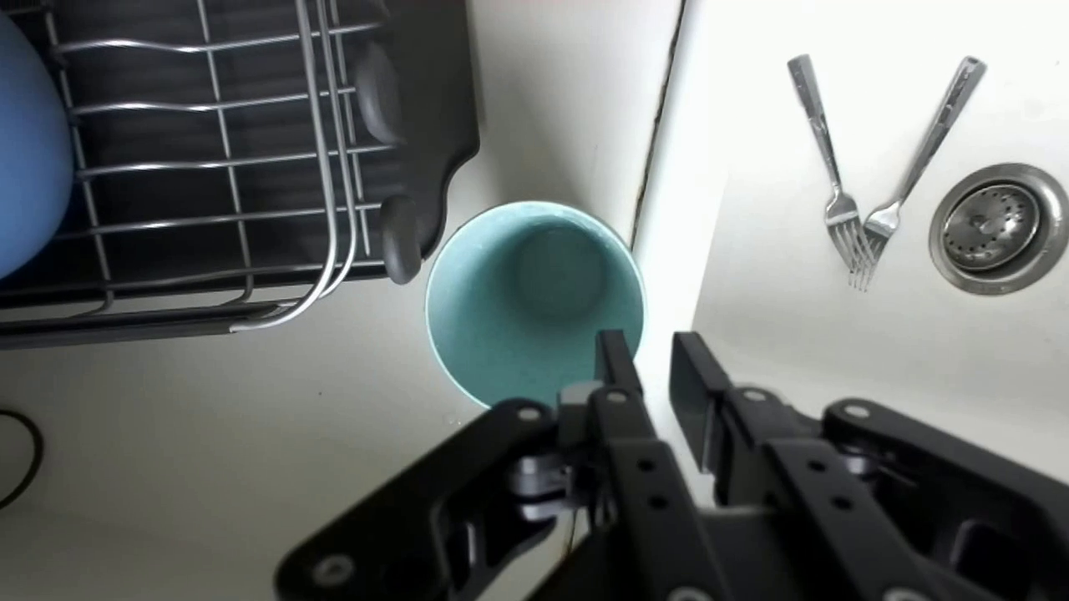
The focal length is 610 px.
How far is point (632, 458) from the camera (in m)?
0.100
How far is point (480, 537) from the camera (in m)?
0.110
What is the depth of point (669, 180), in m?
0.352
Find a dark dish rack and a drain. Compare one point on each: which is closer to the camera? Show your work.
Dark dish rack: at (431, 92), depth ≈ 35.0 cm
Drain: at (990, 229), depth ≈ 53.3 cm
Depths: 35.0 < 53.3
Closer: dark dish rack
